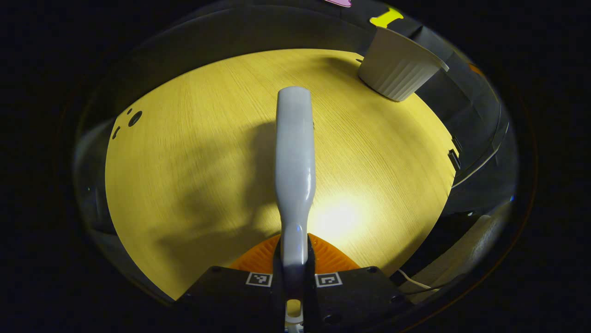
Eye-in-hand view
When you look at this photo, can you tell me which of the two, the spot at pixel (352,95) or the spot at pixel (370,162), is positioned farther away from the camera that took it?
The spot at pixel (352,95)
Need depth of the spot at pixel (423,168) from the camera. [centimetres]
About 21.0 cm
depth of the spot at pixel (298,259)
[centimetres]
About 8.9 cm
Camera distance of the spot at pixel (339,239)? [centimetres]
About 15.7 cm
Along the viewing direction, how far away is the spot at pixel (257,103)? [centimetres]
About 19.7 cm
